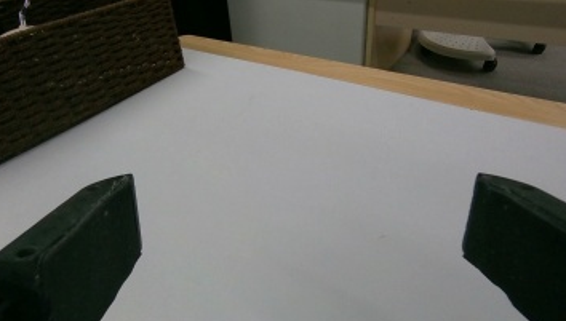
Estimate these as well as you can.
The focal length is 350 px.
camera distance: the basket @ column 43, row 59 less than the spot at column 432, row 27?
yes
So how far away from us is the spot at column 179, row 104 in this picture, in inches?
Maybe 18.3 inches.
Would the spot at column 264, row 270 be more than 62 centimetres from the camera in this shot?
no
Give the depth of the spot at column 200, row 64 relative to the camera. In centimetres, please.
Approximately 56.7 centimetres.
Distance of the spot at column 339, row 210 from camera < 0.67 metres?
yes
